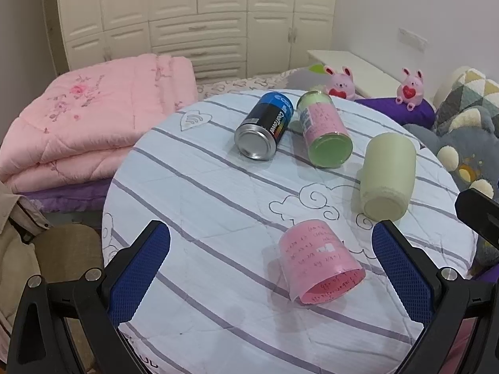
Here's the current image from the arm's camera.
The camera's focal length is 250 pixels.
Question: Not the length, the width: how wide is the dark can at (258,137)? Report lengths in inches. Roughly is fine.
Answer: 2 inches.

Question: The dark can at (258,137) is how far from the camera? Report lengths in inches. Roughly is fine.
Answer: 13 inches.

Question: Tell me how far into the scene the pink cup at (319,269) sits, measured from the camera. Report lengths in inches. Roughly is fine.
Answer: 7 inches.

